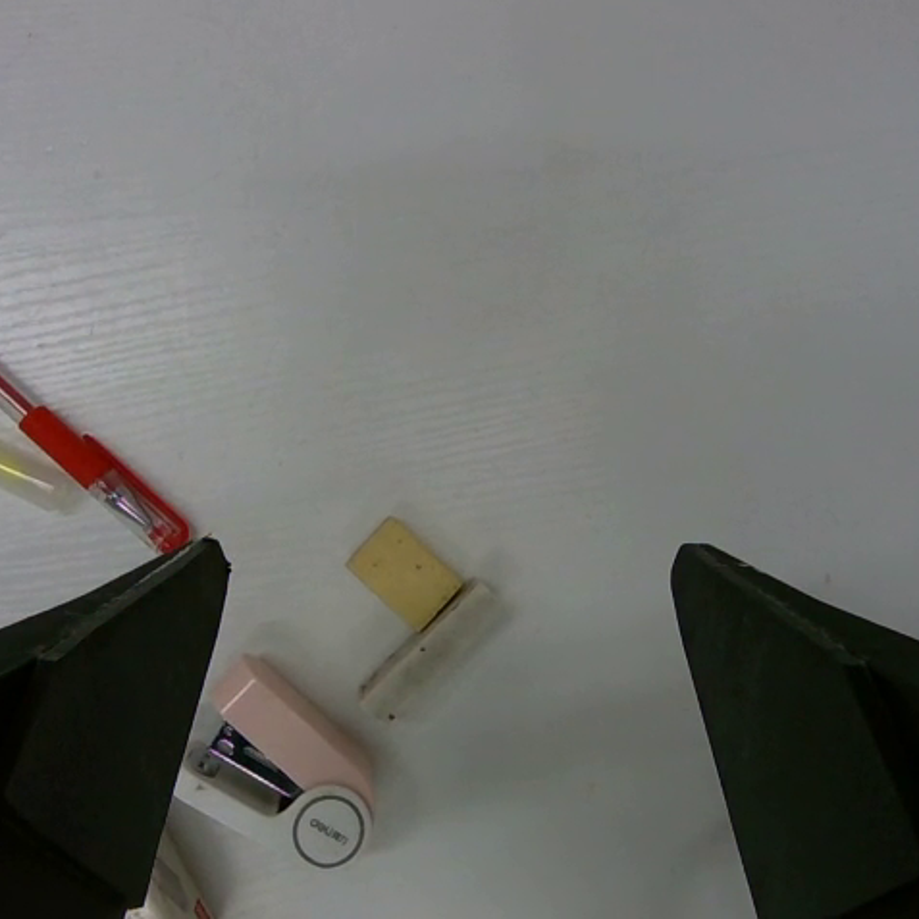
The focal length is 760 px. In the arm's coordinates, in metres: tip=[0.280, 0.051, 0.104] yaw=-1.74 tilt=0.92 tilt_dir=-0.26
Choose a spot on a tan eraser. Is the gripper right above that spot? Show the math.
Tan eraser: at (393, 563)
Spot straight below the gripper: (411, 536)
Gap right in the image ≈ -0.006 m
Gap up in the image ≈ -0.008 m
Image right, in the arm's axes = (cos(yaw), sin(yaw)) = (cos(-1.74), sin(-1.74)) = (-0.168, -0.986)
Image up, in the arm's axes = (-sin(yaw), cos(yaw)) = (0.986, -0.168)
Move = gap right × image right + gap up × image up = -0.006 × (-0.168, -0.986) + (-0.008) × (0.986, -0.168) = (-0.007, 0.007) m
New position = tip + move = (0.280, 0.051) + (-0.007, 0.007) = (0.273, 0.058) m
Length of the move = √((-0.007)² + 0.007²) = 0.010 m
Lined up (within 0.02 m)? 0.010 < 0.02, so yes
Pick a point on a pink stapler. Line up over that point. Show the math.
Pink stapler: at (282, 775)
Spot straight below the gripper: (411, 536)
Gap right in the image ≈ -0.039 m
Gap up in the image ≈ -0.070 m
Image right, in the arm's axes = (cos(yaw), sin(yaw)) = (cos(-1.74), sin(-1.74)) = (-0.168, -0.986)
Image up, in the arm's axes = (-sin(yaw), cos(yaw)) = (0.986, -0.168)
Move = gap right × image right + gap up × image up = -0.039 × (-0.168, -0.986) + (-0.070) × (0.986, -0.168) = (-0.062, 0.050) m
New position = tip + move = (0.280, 0.051) + (-0.062, 0.050) = (0.218, 0.101) m
Length of the move = √((-0.062)² + 0.050²) = 0.080 m
Lined up to begin with (within 0.02 m)? 0.080 ≥ 0.02, so no
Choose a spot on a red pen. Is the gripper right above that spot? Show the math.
Red pen: at (79, 455)
Spot straight below the gripper: (411, 536)
Gap right in the image ≈ -0.103 m
Gap up in the image ≈ 0.026 m
Image right, in the arm's axes = (cos(yaw), sin(yaw)) = (cos(-1.74), sin(-1.74)) = (-0.168, -0.986)
Image up, in the arm's axes = (-sin(yaw), cos(yaw)) = (0.986, -0.168)
Move = gap right × image right + gap up × image up = -0.103 × (-0.168, -0.986) + 0.026 × (0.986, -0.168) = (0.043, 0.097) m
New position = tip + move = (0.280, 0.051) + (0.043, 0.097) = (0.323, 0.148) m
Length of the move = √(0.043² + 0.097²) = 0.106 m
Lined up (within 0.02 m)? 0.106 ≥ 0.02, so no
